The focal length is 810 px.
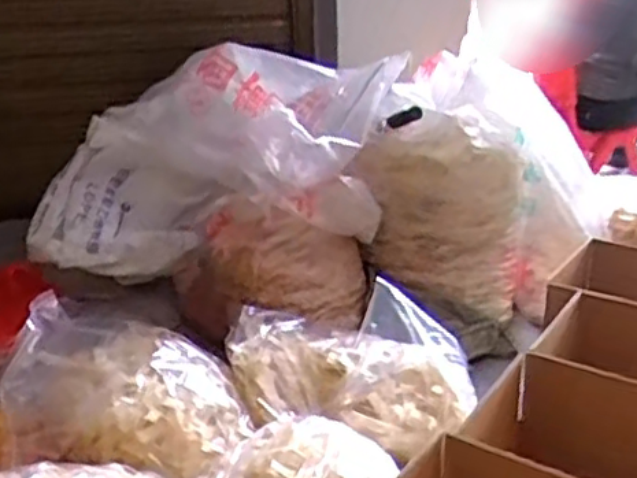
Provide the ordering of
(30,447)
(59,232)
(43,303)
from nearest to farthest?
(30,447)
(43,303)
(59,232)

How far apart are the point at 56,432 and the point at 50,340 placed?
21.4 cm

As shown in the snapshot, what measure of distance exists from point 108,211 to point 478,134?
0.831 m

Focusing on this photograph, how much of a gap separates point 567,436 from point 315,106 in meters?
0.921

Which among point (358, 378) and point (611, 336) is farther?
point (358, 378)

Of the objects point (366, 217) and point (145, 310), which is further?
point (145, 310)

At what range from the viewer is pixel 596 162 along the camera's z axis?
75.31 inches

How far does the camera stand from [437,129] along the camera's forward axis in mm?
1608

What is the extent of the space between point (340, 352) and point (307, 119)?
0.574m

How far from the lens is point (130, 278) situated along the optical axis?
1825 millimetres

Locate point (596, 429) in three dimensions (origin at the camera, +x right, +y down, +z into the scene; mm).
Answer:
(345, 236, 994)

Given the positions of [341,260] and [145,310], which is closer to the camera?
[341,260]

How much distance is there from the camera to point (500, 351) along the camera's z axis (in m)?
1.622

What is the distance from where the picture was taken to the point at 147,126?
1.755 m

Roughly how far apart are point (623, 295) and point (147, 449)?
71.4cm

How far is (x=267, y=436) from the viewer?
44.62 inches

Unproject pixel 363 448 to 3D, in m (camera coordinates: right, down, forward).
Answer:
(0.061, 0.284, 1.094)

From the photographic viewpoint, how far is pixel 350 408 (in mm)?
1264

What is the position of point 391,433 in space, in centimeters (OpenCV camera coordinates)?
(11.0, 29.4, 122.0)

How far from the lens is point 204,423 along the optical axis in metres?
1.205

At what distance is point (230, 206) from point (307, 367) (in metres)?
0.450

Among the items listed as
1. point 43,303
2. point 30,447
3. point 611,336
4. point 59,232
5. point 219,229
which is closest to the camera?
point 611,336

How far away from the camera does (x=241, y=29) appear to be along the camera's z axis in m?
2.763
